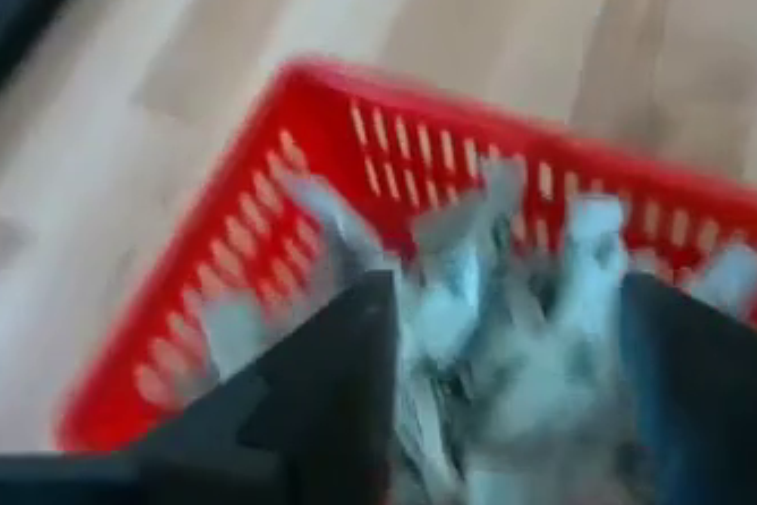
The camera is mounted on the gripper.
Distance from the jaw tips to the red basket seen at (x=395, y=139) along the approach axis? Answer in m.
Around 0.099 metres forward.
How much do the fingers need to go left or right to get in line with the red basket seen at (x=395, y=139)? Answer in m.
Roughly 0.024 metres to the left for the red basket seen at (x=395, y=139).
